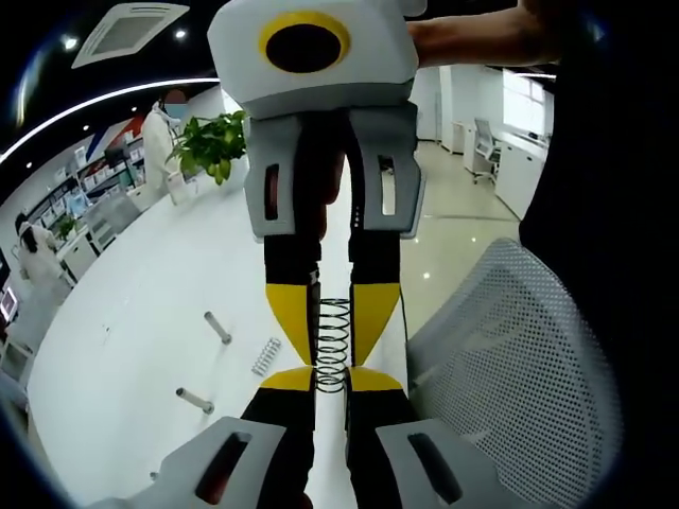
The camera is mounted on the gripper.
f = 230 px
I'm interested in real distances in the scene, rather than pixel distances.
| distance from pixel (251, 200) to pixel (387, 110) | 7.6 cm |
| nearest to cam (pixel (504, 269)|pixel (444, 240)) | pixel (504, 269) |
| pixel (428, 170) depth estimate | 307.8 cm |
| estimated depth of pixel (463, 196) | 230.6 cm |
